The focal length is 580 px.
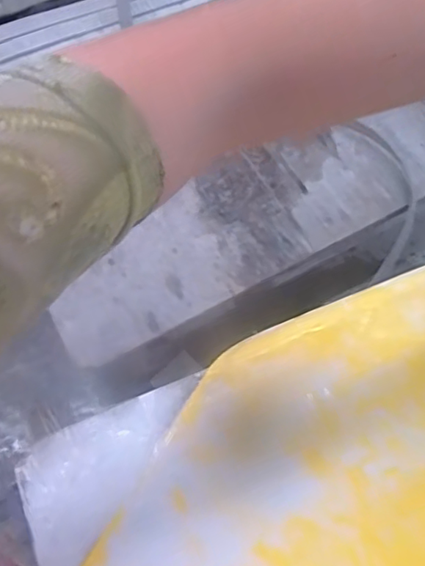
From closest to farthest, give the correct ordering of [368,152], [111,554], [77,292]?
[111,554], [77,292], [368,152]

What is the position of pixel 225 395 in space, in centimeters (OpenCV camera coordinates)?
(1.1, 9.6, 53.0)

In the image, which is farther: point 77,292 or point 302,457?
point 77,292

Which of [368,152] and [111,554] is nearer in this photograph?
[111,554]

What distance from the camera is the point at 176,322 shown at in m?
1.097

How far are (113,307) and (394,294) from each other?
65.8 cm

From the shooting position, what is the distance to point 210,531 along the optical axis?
1.603 ft

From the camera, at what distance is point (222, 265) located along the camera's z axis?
115.5 centimetres

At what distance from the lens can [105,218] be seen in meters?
0.185

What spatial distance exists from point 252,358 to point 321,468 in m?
0.108

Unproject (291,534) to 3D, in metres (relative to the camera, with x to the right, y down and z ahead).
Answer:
(0.062, 0.195, 0.489)

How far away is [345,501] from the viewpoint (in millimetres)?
497

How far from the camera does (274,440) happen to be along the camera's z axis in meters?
0.510

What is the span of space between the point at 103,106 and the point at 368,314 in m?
0.423

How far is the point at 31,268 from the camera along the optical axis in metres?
0.175

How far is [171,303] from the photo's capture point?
110.9 centimetres

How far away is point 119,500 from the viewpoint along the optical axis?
19.82 inches

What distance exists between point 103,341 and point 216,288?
23.3cm

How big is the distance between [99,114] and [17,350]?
3.940 ft

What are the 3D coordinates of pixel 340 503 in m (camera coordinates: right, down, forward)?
(0.103, 0.174, 0.497)

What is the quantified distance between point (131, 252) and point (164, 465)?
72.1 centimetres

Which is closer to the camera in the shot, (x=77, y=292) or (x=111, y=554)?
(x=111, y=554)

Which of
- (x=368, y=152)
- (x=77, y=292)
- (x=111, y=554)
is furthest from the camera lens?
(x=368, y=152)
